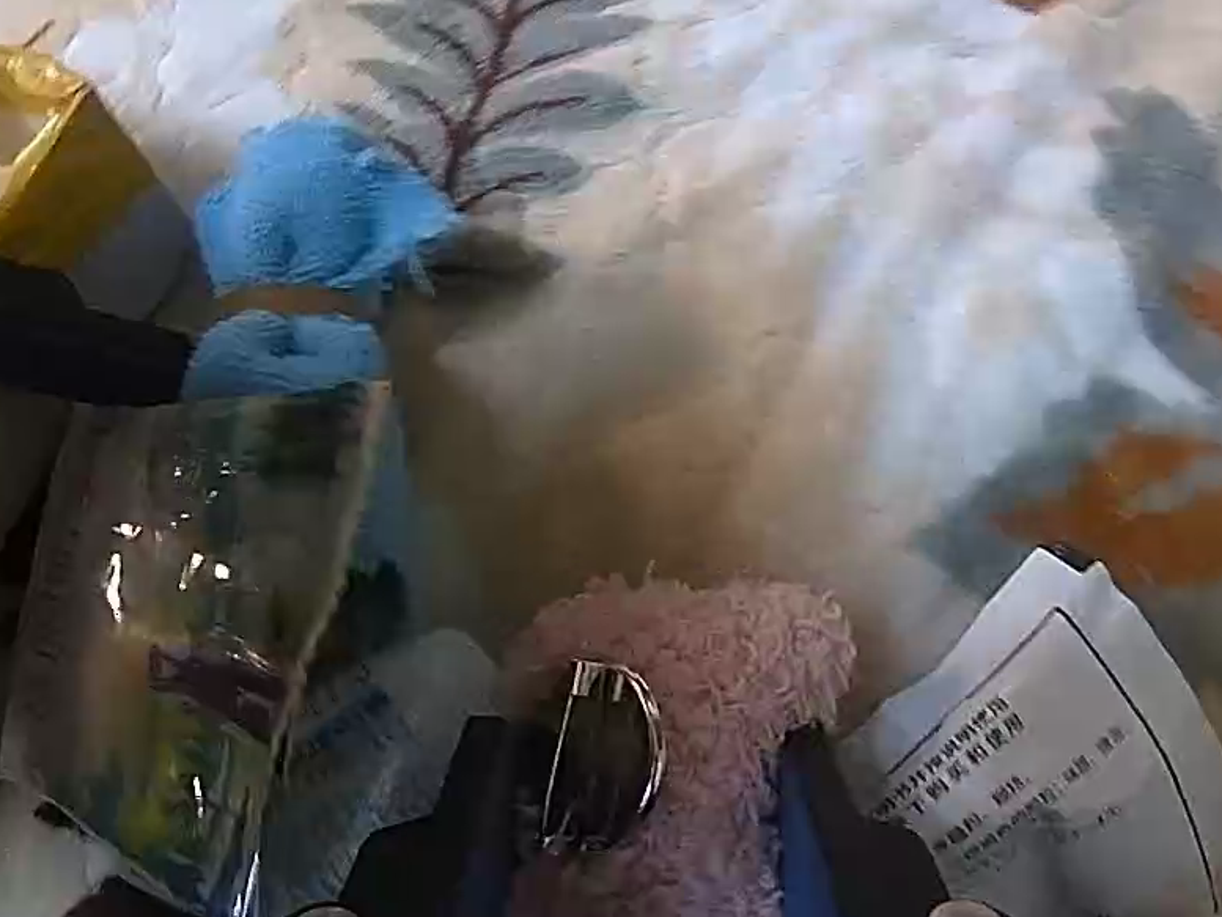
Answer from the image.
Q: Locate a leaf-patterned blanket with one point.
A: 923,77
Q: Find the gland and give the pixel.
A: Not in view
